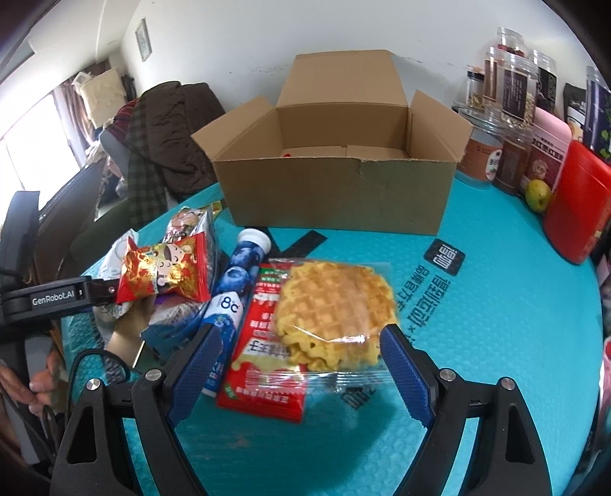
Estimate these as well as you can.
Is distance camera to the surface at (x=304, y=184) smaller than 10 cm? Nope.
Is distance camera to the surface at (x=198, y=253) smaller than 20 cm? Yep.
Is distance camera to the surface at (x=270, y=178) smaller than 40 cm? Yep.
